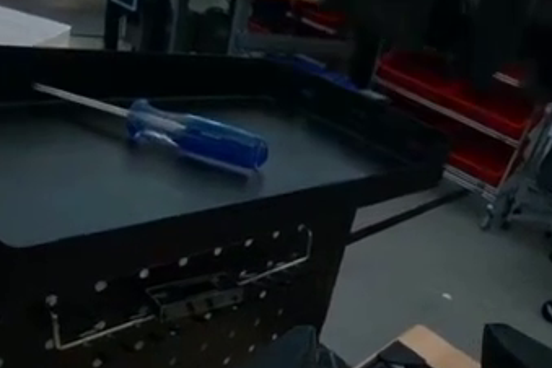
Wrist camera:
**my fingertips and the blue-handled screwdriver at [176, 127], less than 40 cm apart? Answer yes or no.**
Yes

